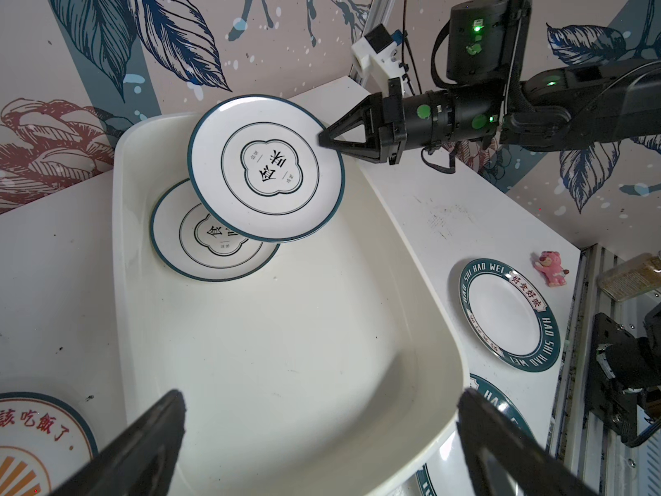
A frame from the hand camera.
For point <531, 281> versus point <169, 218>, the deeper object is point <531, 281>.
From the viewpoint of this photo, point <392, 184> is 58.2 cm away.
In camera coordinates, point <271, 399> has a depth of 31.6 cm.
